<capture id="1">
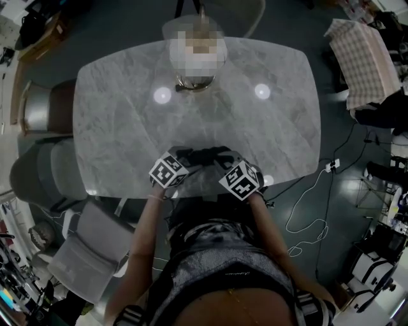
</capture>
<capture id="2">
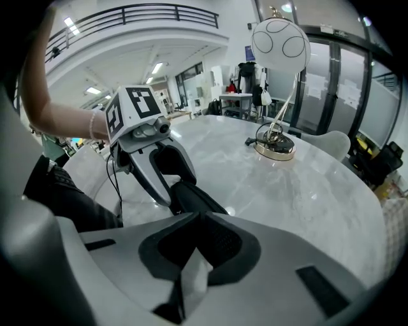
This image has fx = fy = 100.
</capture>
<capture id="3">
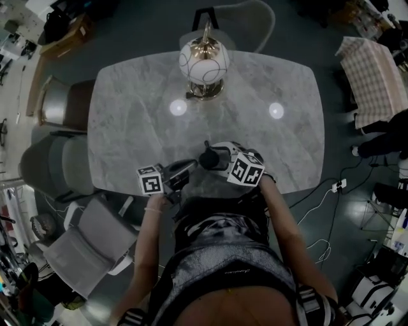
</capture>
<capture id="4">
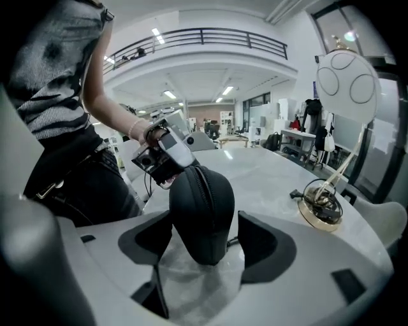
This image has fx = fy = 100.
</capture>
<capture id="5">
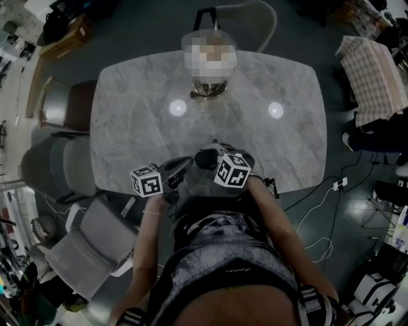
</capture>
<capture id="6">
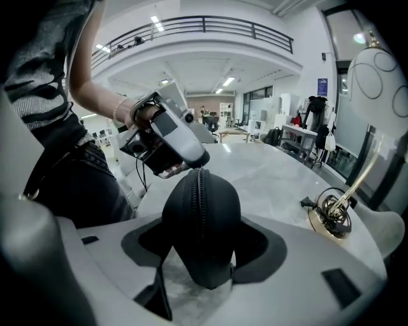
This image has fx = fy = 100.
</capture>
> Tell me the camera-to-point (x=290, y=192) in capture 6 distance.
~8.7 in
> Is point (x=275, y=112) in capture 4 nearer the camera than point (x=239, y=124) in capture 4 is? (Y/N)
Y
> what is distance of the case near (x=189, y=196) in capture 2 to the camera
~5.3 in
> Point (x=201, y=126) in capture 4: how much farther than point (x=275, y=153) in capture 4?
~167.3 in
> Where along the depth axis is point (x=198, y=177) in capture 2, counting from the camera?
~9.7 in
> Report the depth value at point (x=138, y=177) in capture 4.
~41.1 in
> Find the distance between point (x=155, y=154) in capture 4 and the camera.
~7.4 in
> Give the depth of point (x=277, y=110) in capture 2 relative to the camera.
~81.7 in
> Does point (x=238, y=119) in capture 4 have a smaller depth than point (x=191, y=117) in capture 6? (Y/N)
N
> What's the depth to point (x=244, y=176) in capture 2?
~8.8 in
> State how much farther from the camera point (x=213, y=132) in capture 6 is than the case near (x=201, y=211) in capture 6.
~157.6 in
